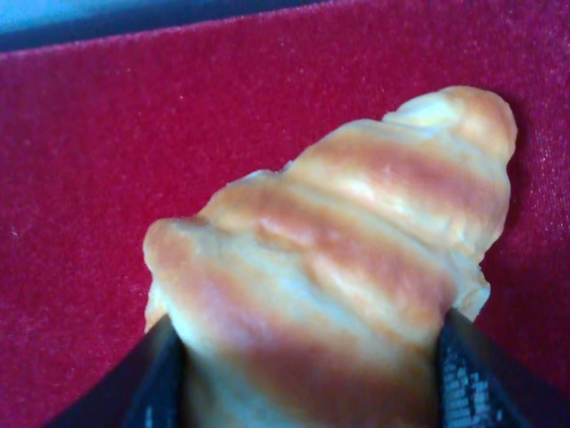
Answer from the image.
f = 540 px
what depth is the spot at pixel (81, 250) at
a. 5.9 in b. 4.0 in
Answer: a.
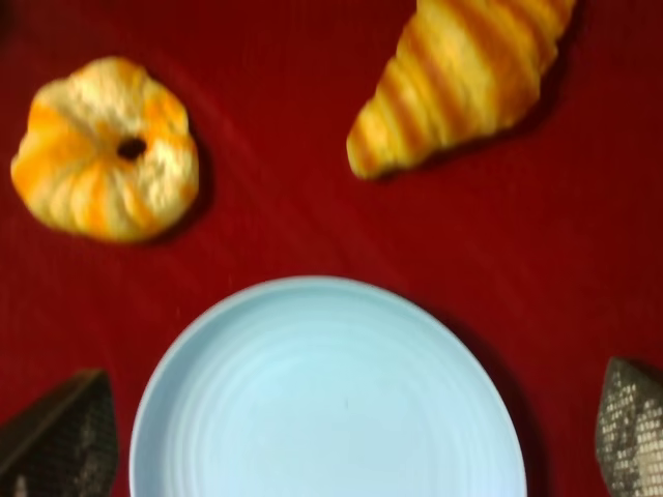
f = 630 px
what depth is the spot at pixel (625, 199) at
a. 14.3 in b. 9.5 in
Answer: a.
